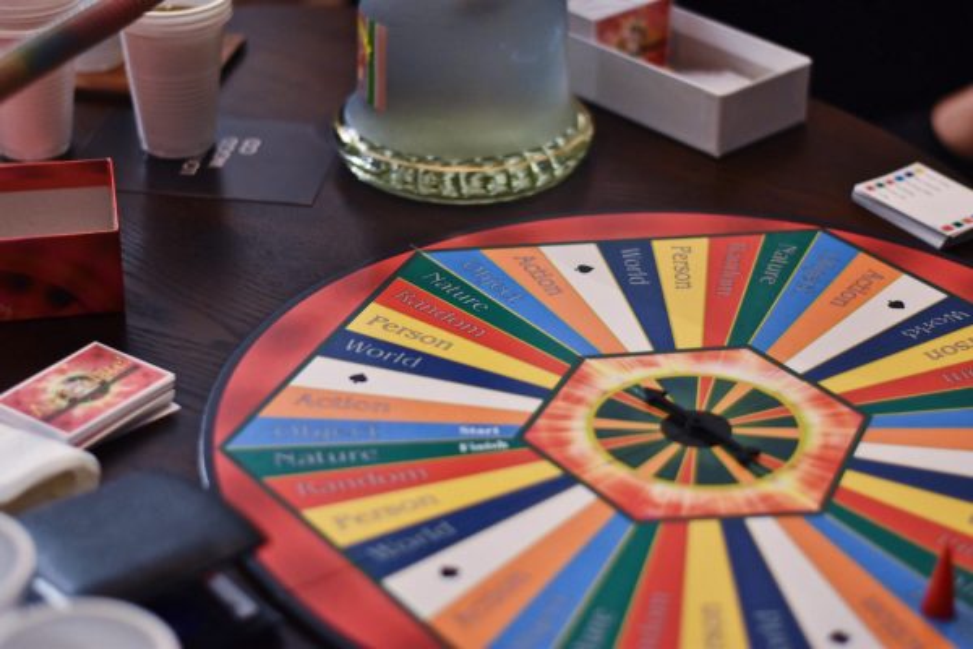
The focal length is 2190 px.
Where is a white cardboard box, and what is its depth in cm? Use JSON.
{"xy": [698, 85], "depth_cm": 131.2}
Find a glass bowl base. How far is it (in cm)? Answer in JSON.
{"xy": [467, 171], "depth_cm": 125.4}
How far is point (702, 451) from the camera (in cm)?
105.9
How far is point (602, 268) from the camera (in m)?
1.199
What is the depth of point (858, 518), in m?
1.020
